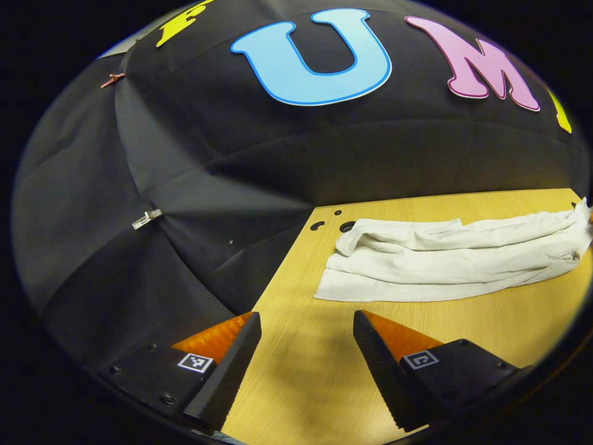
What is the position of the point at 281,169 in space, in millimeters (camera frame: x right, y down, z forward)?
(-43, -173, 552)

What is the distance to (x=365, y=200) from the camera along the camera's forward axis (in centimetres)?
59.1

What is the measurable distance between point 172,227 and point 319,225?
0.49 meters

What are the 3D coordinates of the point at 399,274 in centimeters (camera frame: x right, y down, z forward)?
(18.5, 10.5, 30.9)

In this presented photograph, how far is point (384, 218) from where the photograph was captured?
1.639 ft

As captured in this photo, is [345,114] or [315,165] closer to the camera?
[345,114]

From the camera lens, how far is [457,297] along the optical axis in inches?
8.37

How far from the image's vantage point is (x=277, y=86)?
34.4 cm

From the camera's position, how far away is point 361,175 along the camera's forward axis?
0.52 m

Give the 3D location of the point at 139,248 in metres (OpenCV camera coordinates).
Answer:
(-0.534, 0.097, 0.511)

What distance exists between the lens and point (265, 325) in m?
0.32

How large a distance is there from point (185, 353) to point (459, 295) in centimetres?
35.2

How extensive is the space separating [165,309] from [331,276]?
630 mm

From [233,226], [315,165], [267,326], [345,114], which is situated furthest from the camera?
[233,226]

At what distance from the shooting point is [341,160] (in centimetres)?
48.6

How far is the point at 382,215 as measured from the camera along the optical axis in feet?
1.70

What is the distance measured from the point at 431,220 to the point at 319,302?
353 millimetres

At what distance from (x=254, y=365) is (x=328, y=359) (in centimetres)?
12.3

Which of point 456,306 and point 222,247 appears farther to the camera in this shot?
point 222,247

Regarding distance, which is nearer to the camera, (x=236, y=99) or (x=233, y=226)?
(x=236, y=99)

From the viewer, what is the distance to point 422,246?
33.3 cm

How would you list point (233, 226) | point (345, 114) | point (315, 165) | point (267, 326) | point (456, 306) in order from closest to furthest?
point (456, 306)
point (267, 326)
point (345, 114)
point (315, 165)
point (233, 226)

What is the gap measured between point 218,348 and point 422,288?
318 millimetres
